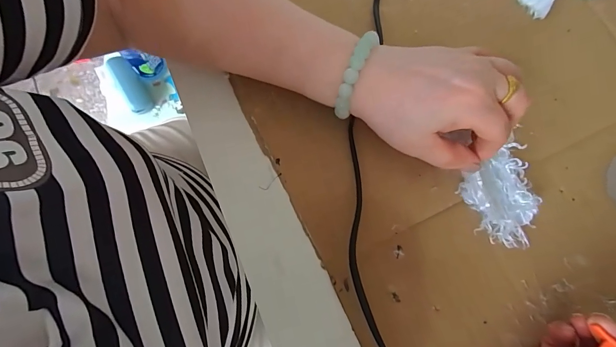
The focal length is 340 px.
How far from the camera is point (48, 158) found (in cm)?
16.2

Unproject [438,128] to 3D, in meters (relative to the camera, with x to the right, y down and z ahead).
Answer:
(0.085, -0.029, 0.221)

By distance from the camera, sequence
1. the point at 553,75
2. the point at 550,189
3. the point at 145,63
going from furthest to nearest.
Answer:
the point at 145,63 → the point at 553,75 → the point at 550,189

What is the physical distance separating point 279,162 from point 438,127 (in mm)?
119

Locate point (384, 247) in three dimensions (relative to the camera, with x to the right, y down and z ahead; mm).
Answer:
(57, 56, 254)

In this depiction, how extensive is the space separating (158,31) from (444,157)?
0.211 meters

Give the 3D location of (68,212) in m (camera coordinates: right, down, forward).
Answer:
(-0.116, 0.019, 0.164)

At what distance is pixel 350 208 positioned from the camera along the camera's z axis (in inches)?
10.11

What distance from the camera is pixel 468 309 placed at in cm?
24.6

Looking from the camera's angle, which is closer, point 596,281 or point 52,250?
point 52,250

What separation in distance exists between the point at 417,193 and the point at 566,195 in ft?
0.403

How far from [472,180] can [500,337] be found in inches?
4.50

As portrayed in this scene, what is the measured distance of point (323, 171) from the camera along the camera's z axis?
0.849ft

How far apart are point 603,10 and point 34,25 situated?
0.448 meters

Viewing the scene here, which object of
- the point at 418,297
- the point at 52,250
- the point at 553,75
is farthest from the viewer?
the point at 553,75

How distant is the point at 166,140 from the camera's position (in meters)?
0.461

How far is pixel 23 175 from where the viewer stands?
0.497ft

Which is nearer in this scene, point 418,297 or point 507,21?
point 418,297

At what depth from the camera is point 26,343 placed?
5.84 inches

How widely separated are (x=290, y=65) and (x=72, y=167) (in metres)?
0.139

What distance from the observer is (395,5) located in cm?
30.5

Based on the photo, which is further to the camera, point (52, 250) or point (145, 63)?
point (145, 63)

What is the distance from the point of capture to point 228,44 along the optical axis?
226 mm
